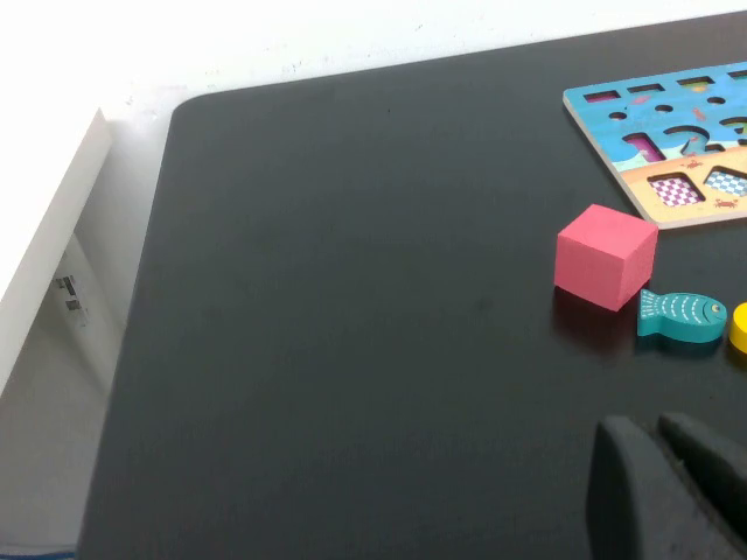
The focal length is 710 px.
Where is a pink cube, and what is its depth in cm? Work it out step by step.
Location: (602, 256)
Edges: (557, 241), (652, 273)
Apparent size = sqrt((652 - 557)^2 + (273 - 241)^2) = 100 px
Actual size ≈ 4.7 cm
Distance from the camera = focal length * actual size / apparent size = 710 * 4.7 / 100 = 33.4 cm
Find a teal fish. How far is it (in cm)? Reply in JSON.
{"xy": [682, 317], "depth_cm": 30.1}
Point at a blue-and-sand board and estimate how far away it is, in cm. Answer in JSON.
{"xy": [670, 141], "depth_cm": 43.3}
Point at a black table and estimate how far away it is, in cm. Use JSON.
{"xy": [349, 291], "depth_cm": 35.4}
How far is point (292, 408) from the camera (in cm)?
29.6
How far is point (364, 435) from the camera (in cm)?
28.2
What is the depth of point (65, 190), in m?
0.48
